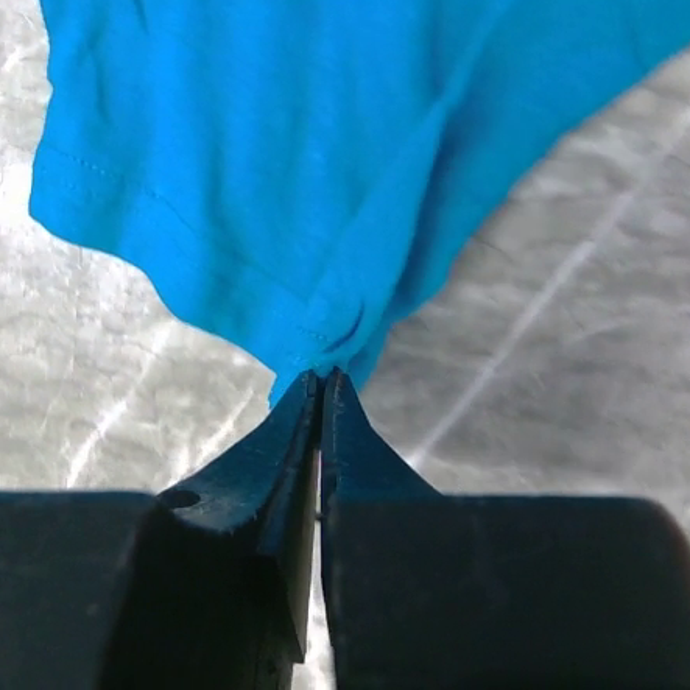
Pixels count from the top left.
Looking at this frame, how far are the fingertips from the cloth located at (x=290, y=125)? About 66 mm straight-line.
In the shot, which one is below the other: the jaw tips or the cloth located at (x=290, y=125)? In the shot, the jaw tips are below the cloth located at (x=290, y=125).
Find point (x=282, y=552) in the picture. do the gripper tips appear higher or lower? The gripper tips are higher in the picture.
